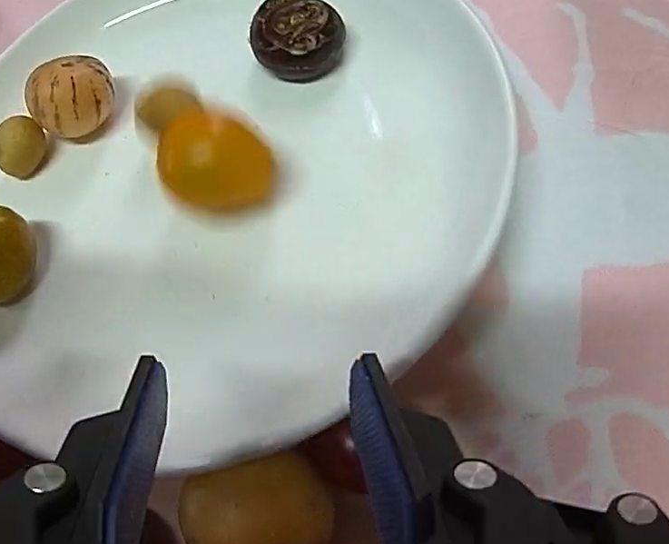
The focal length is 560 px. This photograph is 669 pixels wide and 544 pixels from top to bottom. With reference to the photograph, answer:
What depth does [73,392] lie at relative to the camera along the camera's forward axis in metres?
0.181

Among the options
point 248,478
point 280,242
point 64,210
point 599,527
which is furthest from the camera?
point 64,210

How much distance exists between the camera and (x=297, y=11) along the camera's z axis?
0.220 m

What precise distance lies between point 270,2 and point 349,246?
0.118 meters

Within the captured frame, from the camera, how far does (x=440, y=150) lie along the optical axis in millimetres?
201

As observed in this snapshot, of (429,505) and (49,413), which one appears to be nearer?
(429,505)

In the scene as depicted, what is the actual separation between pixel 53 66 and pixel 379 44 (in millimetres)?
145

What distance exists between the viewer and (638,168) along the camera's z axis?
0.624ft

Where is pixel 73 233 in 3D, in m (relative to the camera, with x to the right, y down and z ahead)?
(-0.109, -0.015, 0.216)

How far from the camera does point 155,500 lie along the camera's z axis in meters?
0.173

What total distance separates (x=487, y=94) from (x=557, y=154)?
39mm

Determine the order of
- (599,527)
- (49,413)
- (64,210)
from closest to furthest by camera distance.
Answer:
1. (599,527)
2. (49,413)
3. (64,210)

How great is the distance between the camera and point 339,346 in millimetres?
176

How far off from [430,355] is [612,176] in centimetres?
9.7

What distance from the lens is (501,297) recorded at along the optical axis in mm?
184

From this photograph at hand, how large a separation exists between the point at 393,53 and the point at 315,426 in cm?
16.0

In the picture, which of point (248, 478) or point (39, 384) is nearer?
point (248, 478)

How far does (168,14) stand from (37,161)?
0.334 ft

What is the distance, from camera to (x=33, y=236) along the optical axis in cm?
19.7

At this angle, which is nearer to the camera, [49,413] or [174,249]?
[49,413]

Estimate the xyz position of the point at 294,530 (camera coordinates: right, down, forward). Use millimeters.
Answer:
(-9, 72, 142)

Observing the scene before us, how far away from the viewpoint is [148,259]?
206mm

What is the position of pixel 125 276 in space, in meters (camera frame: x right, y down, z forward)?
(-0.080, 0.002, 0.204)
